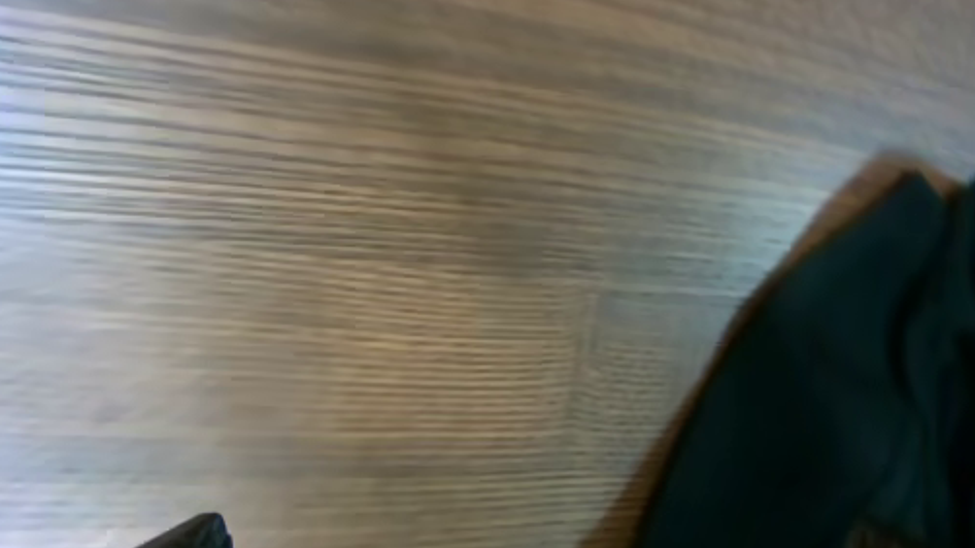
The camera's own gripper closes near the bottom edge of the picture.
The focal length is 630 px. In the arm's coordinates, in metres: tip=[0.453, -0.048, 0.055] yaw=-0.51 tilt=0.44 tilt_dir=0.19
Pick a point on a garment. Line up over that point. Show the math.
Garment: pixel (933, 397)
Spot straight below the gripper: (453, 415)
Error right in the image ≈ 0.143 m
Error up in the image ≈ -0.005 m, after correcting for the viewing angle (in raw pixels, the point is above the landing spot)
Image right, in the arm's axes = (cos(yaw), sin(yaw)) = (cos(-0.51), sin(-0.51)) = (0.873, -0.488)
Image up, in the arm's axes = (-sin(yaw), cos(yaw)) = (0.488, 0.873)
Move = error right × image right + error up × image up = 0.143 × (0.873, -0.488) + (-0.005) × (0.488, 0.873) = (0.122, -0.074) m
Goal = tip + move = (0.453, -0.048) + (0.122, -0.074) = (0.575, -0.122) m
Distance to move = √(0.122² + (-0.074)²) = 0.143 m
Lined up before the move (within 0.02 m)? 0.143 ≥ 0.02, so no
